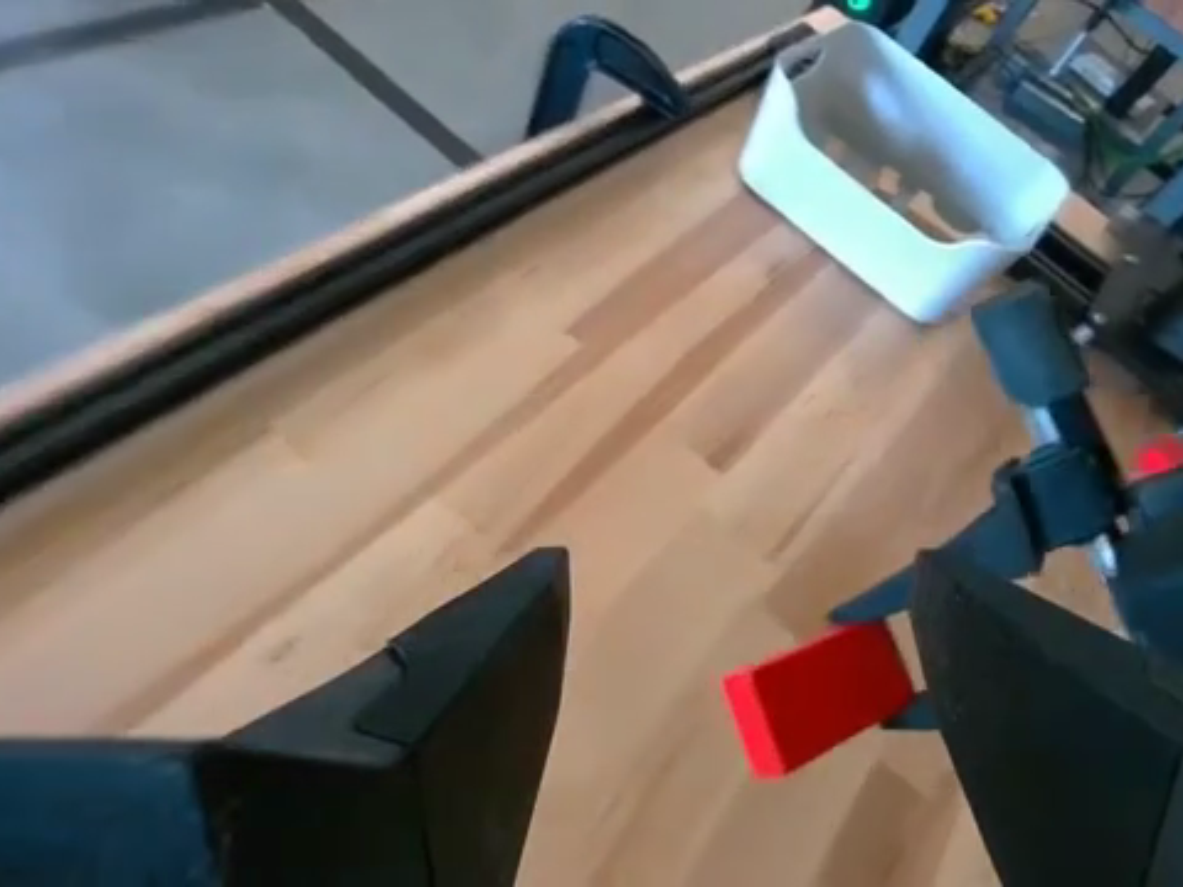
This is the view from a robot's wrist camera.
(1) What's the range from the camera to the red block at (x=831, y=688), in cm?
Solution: Maybe 24.4 cm.
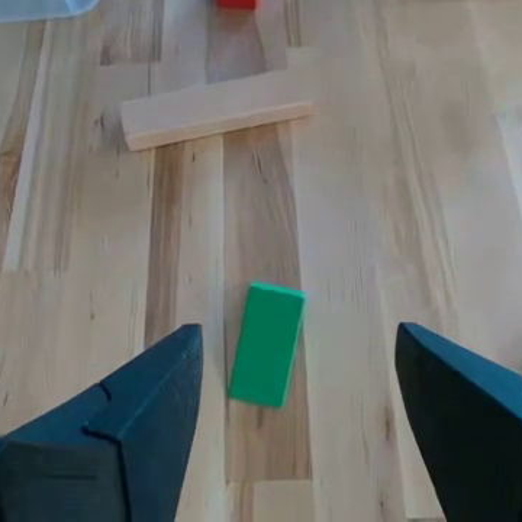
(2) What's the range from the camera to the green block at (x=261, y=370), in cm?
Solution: Maybe 24.7 cm.
